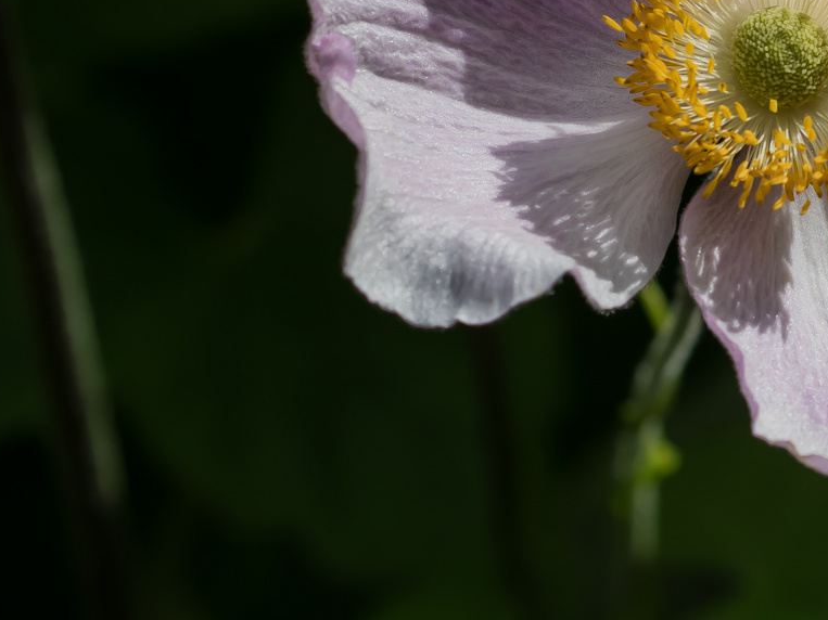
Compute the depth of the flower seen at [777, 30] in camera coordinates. approx. 6.4 inches
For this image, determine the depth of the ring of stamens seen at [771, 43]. approx. 6.4 inches
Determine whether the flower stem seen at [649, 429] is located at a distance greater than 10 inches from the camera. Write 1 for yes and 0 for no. 0
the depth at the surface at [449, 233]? approx. 5.6 inches
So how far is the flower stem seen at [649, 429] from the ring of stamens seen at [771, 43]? approx. 1.1 inches
